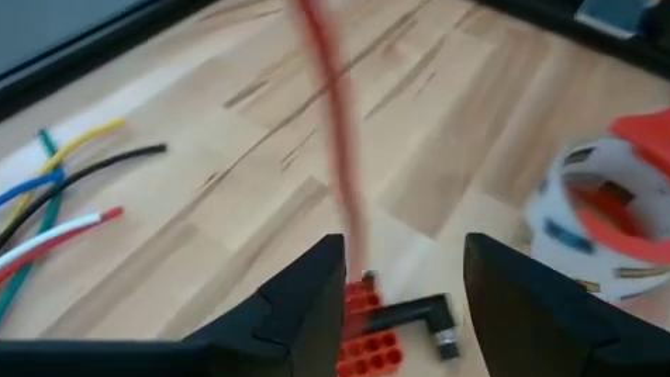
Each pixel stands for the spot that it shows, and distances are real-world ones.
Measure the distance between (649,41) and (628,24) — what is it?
2.4 centimetres

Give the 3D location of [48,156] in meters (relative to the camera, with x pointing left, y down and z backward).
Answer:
(0.175, -0.020, -0.284)

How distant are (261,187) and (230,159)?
3.1 cm

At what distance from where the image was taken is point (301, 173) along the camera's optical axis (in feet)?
0.956

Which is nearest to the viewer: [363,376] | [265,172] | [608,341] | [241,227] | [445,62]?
[608,341]

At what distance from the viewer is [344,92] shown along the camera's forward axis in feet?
1.128

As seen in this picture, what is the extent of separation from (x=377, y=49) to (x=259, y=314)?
34.3 cm

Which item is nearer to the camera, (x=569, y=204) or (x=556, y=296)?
(x=556, y=296)

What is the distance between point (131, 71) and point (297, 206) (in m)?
0.173

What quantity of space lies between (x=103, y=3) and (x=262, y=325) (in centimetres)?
212.3

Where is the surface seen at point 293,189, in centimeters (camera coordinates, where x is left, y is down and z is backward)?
(2.5, 0.0, -28.3)

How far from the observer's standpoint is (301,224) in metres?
0.268

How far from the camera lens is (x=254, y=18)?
15.51 inches

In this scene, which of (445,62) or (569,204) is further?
(445,62)

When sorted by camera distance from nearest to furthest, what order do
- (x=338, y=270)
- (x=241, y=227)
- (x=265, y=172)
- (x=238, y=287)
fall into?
(x=338, y=270), (x=238, y=287), (x=241, y=227), (x=265, y=172)

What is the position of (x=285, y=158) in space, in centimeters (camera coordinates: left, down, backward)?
(3.2, -2.0, -29.8)

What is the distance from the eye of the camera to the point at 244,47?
0.367 m

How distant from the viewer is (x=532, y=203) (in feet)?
0.849

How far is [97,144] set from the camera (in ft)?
0.963

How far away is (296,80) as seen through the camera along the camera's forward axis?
1.140 ft

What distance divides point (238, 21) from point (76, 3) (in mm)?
1808

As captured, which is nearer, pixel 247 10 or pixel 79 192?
pixel 79 192

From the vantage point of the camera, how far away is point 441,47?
1.277 feet
